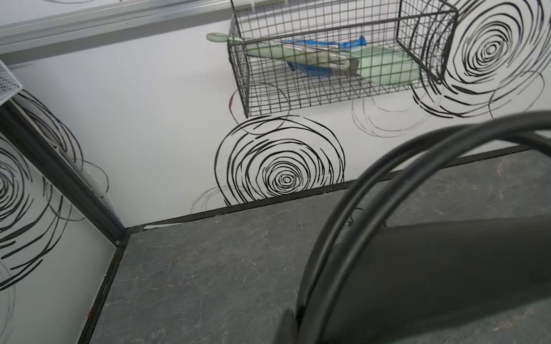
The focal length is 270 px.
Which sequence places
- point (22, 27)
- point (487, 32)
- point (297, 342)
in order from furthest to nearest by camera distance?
point (487, 32), point (22, 27), point (297, 342)

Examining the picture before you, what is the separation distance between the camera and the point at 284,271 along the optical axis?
530 millimetres

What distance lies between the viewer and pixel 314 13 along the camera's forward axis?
0.421 metres

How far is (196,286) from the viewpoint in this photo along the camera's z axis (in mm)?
554

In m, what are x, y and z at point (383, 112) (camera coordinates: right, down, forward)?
(0.243, -0.123, 0.578)

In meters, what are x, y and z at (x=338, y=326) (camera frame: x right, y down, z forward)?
(0.017, 0.038, 0.071)

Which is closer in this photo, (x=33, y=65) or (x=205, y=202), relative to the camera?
(x=33, y=65)

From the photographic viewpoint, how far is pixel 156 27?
0.464 meters

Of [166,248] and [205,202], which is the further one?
[205,202]

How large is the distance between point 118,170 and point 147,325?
31.7 centimetres

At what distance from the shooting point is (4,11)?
447 mm

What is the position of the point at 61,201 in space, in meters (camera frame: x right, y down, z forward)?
(-0.434, 0.056, 0.617)

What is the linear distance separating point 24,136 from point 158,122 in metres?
0.221

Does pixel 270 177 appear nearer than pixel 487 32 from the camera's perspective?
No

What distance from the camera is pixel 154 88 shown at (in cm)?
53.3

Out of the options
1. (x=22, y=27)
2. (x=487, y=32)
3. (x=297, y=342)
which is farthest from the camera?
(x=487, y=32)

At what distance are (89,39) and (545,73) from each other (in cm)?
88.3

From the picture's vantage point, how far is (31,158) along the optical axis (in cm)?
56.6

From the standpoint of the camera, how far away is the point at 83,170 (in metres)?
0.652

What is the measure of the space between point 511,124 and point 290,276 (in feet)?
1.619

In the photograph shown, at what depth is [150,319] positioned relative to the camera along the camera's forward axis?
1.741 feet

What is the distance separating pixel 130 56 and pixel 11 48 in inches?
5.97

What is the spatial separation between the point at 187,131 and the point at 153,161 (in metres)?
0.114
